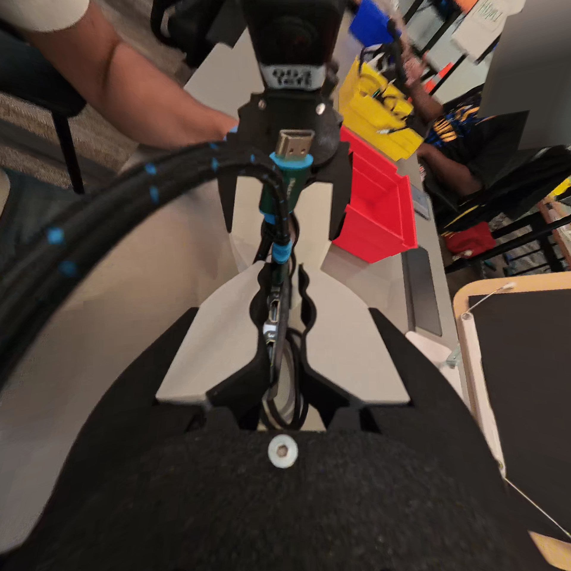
Find the depth of the seated plug seen at (279, 271).
Answer: 14.3 cm
Find the depth of point (390, 285).
Answer: 53.5 cm
Find the depth of the free plug seen at (292, 182).
Answer: 10.6 cm
Find the depth of the yellow bin seen at (377, 108).
Answer: 71.0 cm
Find the depth of point (419, 435).
Answer: 5.6 cm
Find the depth of point (70, 7).
Answer: 23.9 cm
How far away does point (547, 227) sit from the point where this was shot?
Answer: 79.7 cm
how far away is point (419, 435) from the free plug seen at (292, 182)
Answer: 9.9 cm
